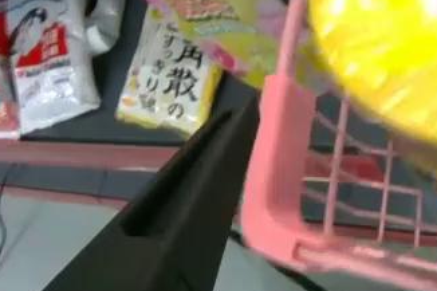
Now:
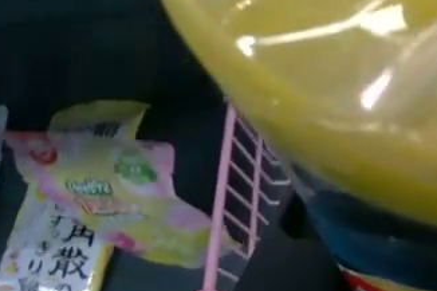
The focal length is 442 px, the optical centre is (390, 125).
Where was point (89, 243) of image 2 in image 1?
[197, 65]
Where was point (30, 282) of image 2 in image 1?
[149, 99]
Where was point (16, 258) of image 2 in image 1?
[137, 74]
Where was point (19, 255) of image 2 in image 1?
[139, 72]
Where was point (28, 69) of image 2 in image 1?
out of view
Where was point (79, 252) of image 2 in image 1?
[189, 74]
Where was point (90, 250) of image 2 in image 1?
[198, 72]
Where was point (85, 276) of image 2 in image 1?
[194, 99]
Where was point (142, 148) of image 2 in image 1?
out of view
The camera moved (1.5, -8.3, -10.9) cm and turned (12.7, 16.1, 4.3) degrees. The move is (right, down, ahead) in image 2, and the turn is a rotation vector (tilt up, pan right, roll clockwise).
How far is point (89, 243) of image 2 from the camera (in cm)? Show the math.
Same point in image 1: (197, 65)
Lens distortion: small
Corrected for the turn = (197, 65) rotated by (-12.7, -16.1, -4.3) degrees = (23, 185)
Shift in x = 23 - 89 = -66 px
Pixels from centre = 23 - 390 = -367 px
Depth = (focal length * move right - pixels from centre * move ahead) / shift = (442 * 1.5 - (-367) * (-10.9)) / (-66) = (663 - 4000.3) / (-66) = -3337.3 / (-66) = 50.6 cm
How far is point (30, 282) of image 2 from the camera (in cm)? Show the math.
Same point in image 1: (149, 99)
Lens distortion: small
Corrected for the turn = (149, 99) rotated by (-12.7, -16.1, -4.3) degrees = (-52, 232)
Shift in x = -52 - 30 = -82 px
Pixels from centre = -52 - 390 = -442 px
Depth = (focal length * move right - pixels from centre * move ahead) / shift = (442 * 1.5 - (-442) * (-10.9)) / (-82) = (663 - 4817.8) / (-82) = -4154.8 / (-82) = 50.7 cm
